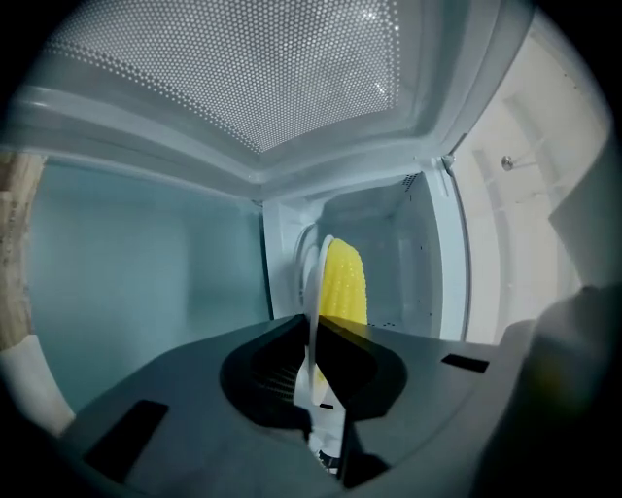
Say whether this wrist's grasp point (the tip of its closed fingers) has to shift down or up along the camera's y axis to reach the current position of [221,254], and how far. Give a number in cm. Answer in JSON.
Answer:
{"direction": "up", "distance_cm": 4.5}

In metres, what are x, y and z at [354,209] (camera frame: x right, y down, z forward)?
(0.103, -0.087, 0.333)

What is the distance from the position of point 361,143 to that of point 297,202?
0.384 ft

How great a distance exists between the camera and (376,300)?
37.5 cm

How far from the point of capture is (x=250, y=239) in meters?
0.19

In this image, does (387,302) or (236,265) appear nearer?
(236,265)

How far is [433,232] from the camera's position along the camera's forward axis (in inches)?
5.04

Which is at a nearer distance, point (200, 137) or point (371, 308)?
point (200, 137)

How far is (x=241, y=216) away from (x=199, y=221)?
0.06 metres

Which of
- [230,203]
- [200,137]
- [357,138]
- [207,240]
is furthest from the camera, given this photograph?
[230,203]

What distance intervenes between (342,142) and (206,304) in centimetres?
18.8

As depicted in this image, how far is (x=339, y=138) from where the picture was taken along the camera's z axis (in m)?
0.10

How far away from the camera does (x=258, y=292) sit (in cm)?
18.8

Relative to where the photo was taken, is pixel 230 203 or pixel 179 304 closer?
pixel 179 304

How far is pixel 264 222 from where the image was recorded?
7.45 inches

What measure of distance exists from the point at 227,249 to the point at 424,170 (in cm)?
22.9

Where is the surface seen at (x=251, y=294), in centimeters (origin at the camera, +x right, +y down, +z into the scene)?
(-7.6, 6.1, 17.6)

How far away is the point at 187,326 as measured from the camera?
0.10 m

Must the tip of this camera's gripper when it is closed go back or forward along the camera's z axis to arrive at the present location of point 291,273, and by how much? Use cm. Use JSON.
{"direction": "forward", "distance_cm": 8.0}

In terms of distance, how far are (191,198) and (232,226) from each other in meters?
0.06

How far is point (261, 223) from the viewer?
0.692 ft

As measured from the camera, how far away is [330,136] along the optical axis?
95 mm

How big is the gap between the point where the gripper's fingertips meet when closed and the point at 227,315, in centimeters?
10.5

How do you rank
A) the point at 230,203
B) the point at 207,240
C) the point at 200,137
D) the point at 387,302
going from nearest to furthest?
the point at 200,137
the point at 207,240
the point at 230,203
the point at 387,302

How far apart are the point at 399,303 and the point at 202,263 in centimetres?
42.7

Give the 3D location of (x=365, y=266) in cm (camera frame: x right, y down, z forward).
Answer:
(15.1, 5.6, 38.5)

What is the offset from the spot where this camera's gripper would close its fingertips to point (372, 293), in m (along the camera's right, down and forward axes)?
(0.164, 0.076, 0.269)
